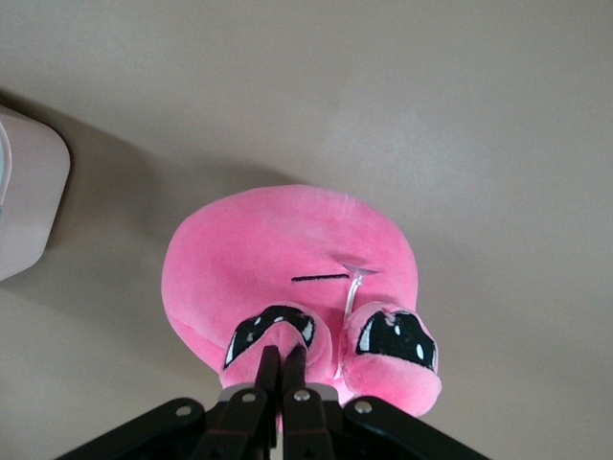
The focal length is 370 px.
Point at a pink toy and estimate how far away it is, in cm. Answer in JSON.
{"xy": [285, 267], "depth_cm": 20.9}
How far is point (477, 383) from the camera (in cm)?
51.0
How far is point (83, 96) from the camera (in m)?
0.448
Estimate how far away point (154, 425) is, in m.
0.102
